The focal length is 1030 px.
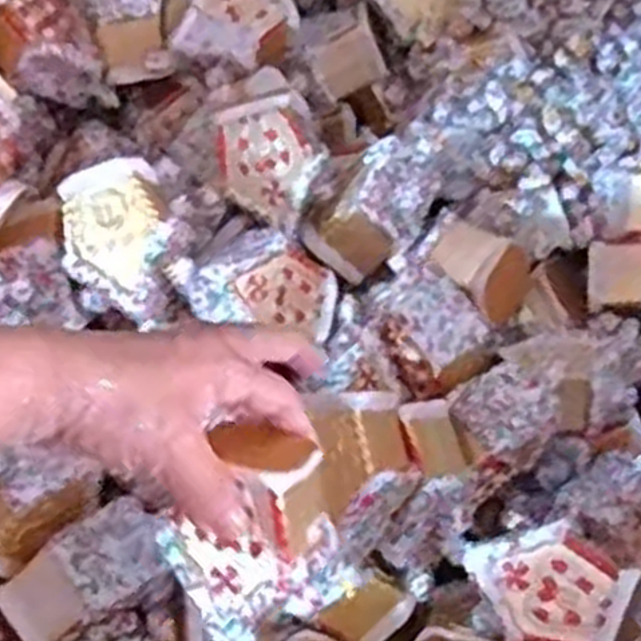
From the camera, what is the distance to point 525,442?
0.571 meters

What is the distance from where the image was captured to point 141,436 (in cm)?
37.9

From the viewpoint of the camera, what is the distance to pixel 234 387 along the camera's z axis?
0.418 meters

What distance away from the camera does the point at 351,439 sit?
0.498 metres

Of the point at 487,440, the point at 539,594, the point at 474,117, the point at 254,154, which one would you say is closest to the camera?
the point at 539,594

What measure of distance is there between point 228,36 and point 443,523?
34.8cm

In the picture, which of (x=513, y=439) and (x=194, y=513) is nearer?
(x=194, y=513)

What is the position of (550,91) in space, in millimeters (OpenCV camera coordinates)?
(156, -155, 707)

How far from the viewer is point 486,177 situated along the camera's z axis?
2.278 ft

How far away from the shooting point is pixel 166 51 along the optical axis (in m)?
0.679

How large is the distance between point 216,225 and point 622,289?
0.265m

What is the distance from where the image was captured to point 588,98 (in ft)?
2.321

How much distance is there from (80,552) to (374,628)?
0.161m

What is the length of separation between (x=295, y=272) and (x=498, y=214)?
0.179m

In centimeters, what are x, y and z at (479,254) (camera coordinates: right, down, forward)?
(9.9, -4.0, 64.1)

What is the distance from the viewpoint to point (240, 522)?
1.362 feet

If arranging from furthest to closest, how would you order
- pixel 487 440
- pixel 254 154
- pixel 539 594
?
1. pixel 254 154
2. pixel 487 440
3. pixel 539 594

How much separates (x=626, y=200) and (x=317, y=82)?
0.731 feet

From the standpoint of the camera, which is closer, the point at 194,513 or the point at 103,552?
the point at 194,513

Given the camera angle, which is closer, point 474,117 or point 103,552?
point 103,552

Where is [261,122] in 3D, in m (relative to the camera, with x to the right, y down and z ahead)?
(-0.035, -0.117, 0.616)

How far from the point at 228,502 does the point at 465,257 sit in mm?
290

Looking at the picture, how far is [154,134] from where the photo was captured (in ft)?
2.337
